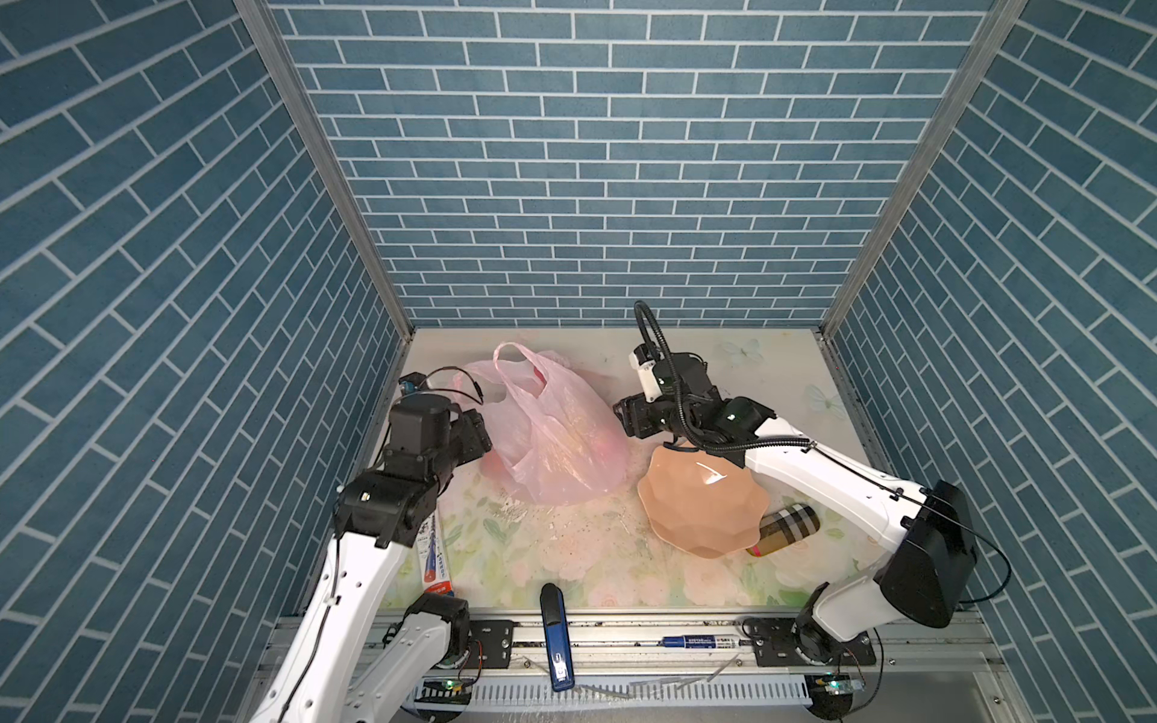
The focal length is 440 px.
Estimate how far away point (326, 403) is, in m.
0.915
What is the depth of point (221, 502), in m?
0.656
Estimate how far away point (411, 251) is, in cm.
108.2
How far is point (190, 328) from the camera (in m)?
0.604
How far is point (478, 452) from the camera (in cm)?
63.8
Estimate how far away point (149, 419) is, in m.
0.552
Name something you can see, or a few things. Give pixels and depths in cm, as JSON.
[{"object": "blue black handheld device", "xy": [552, 607], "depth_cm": 77.4}]
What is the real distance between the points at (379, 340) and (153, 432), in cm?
60.4
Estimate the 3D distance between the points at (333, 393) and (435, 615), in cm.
53.5
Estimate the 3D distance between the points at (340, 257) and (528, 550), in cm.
74.3
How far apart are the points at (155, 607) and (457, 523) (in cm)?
42.9
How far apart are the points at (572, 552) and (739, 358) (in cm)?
65.6
